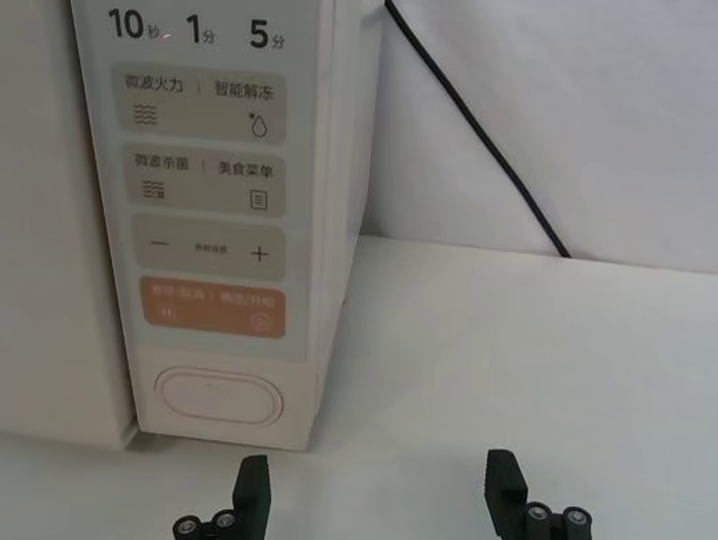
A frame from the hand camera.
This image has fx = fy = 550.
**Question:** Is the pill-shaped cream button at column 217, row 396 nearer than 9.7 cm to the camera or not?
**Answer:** no

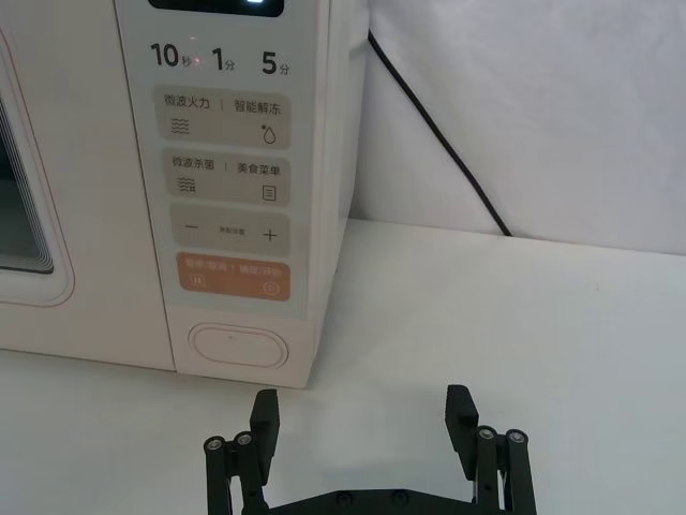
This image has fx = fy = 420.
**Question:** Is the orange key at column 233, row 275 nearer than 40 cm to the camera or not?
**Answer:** yes

